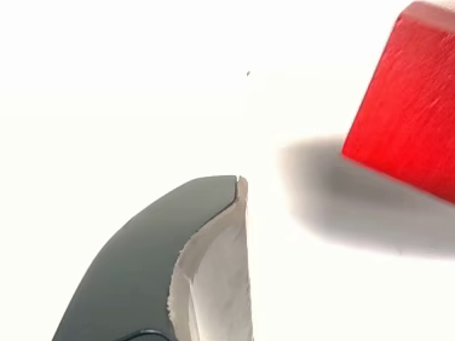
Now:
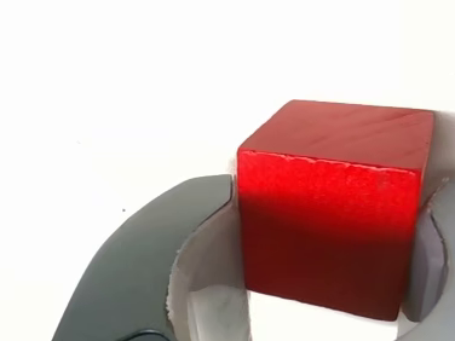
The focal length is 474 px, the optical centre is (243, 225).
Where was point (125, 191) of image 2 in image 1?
[267, 49]
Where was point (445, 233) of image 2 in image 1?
moved
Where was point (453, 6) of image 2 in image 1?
out of view
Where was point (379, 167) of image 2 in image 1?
moved
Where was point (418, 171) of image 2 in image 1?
moved
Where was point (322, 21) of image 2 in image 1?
out of view
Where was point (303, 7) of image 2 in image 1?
out of view
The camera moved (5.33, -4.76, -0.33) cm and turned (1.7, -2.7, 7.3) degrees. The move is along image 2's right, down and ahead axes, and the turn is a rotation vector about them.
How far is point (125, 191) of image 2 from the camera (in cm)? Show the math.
Match in image 1: (267, 49)
Lens distortion: small
With the camera's turn undone = (267, 49) rotated by (-1.7, 2.7, -7.3) degrees = (268, 61)
Disparity in x = 268 - 125 = 143 px
Pixels from centre = 268 - 243 = 25 px
Depth = (focal length · move right - pixels from centre · move ahead) / disparity = (474 · 5.33 - 25 · (-0.33)) / 143 = (2526.42 - (-8.25)) / 143 = 2534.67 / 143 = 17.7 cm
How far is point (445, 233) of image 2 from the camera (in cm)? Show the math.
Match in image 1: it moved, so can't triangulate
Depth by eye ≈ 8.4 cm
